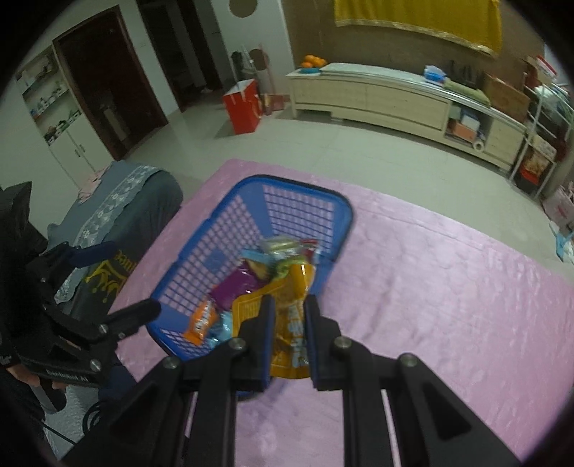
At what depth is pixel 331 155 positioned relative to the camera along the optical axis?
1.121 meters

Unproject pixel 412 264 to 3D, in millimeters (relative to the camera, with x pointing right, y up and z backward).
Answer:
(200, -32, -312)

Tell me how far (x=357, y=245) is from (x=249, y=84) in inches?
58.13

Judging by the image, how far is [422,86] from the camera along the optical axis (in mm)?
801

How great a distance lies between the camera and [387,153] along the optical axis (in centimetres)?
106.0

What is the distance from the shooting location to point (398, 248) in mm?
332

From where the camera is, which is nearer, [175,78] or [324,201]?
[324,201]

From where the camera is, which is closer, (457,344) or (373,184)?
(457,344)

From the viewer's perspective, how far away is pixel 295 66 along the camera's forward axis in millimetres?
1318

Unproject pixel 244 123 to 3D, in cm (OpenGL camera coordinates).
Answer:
(-30.1, 84.6, -136.9)

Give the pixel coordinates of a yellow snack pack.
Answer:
(287, 341)

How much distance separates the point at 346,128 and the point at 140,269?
135.4cm

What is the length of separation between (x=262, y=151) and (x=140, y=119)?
219.9cm

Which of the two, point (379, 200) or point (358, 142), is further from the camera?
point (358, 142)

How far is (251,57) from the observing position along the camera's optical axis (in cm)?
130.2

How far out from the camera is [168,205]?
0.662m

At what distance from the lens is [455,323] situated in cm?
24.7

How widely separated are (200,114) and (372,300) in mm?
2428
